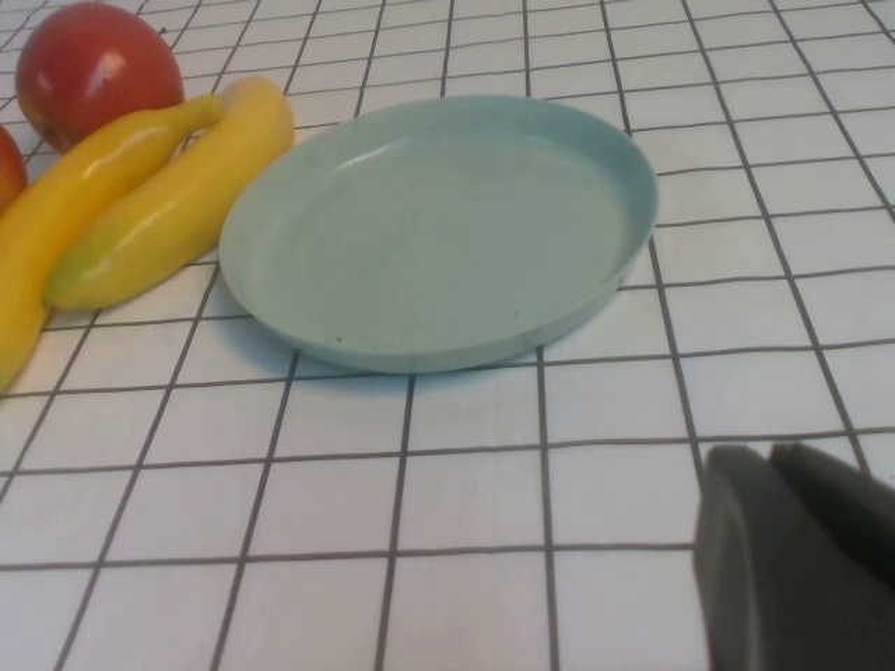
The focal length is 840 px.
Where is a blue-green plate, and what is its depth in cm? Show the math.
Location: (432, 222)
Edge pixels: (222, 266), (658, 204)
Span in pixels = √((658 − 222)² + (266 − 204)²) = 440 px
True span ≈ 18.3 cm
Distance from the camera = focal length × true span ÷ span in pixels = 840 × 18.3 ÷ 440 = 34.9 cm
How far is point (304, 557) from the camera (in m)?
0.265
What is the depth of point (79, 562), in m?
0.274
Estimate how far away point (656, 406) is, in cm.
29.2
